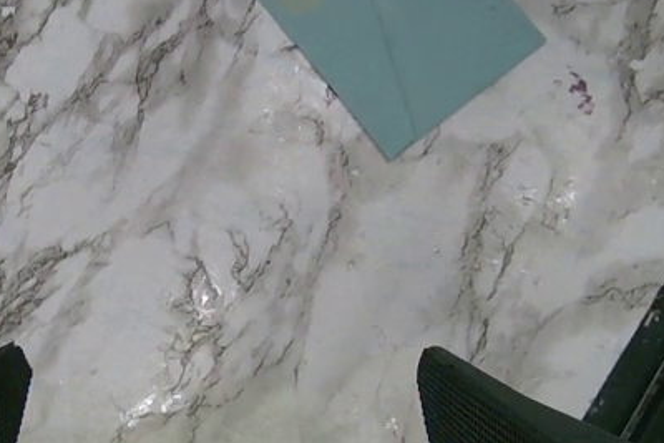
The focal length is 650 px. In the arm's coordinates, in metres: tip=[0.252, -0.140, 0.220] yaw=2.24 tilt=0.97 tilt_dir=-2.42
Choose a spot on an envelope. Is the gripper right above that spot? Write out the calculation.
Envelope: at (390, 7)
Where the gripper would land: (269, 349)
Offset right in the image ≈ 0.070 m
Offset up in the image ≈ 0.191 m
Image right, in the arm's axes = (cos(yaw), sin(yaw)) = (cos(2.24), sin(2.24)) = (-0.620, 0.784)
Image up, in the arm's axes = (-sin(yaw), cos(yaw)) = (-0.784, -0.620)
Move = offset right × image right + offset up × image up = 0.070 × (-0.620, 0.784) + 0.191 × (-0.784, -0.620) = (-0.193, -0.064) m
Goal = tip + move = (0.252, -0.140) + (-0.193, -0.064) = (0.059, -0.204) m
Distance to move = √((-0.193)² + (-0.064)²) = 0.203 m
Lined up (within 0.02 m)? 0.203 ≥ 0.02, so no
